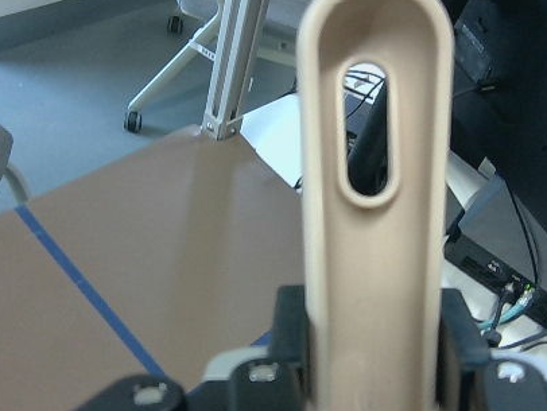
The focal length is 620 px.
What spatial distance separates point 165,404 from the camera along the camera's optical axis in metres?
0.10

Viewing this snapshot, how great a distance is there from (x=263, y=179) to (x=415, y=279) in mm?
545

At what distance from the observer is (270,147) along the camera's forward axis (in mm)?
749

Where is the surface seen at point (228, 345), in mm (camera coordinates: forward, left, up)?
(546, 38, -121)

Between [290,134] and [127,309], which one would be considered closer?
[127,309]

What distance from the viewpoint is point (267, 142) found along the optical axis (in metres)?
0.75

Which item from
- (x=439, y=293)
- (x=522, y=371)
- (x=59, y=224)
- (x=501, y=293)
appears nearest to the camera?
(x=522, y=371)

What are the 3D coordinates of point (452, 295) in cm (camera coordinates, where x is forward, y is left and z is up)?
(14.6, -4.2, -2.2)

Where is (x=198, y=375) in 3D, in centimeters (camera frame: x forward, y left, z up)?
(52.3, 6.1, -13.9)

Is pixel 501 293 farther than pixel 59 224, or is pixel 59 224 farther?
pixel 501 293

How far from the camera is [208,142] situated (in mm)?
709

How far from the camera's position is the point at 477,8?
0.61 metres

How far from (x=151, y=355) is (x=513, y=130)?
402 mm

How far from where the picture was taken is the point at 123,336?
1.750 ft

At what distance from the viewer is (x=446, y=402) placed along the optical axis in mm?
131

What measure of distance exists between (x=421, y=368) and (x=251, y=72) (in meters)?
0.53

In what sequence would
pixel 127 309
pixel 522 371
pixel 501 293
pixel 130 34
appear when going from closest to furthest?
pixel 522 371, pixel 127 309, pixel 501 293, pixel 130 34

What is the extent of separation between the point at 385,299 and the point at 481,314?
0.55m

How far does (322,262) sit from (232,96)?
52.2 centimetres

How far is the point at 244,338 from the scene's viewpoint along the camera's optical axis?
0.55m

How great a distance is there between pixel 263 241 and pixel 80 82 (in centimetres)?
134.3

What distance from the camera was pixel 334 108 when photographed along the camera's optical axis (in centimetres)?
14.4

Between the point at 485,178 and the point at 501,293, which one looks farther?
the point at 485,178
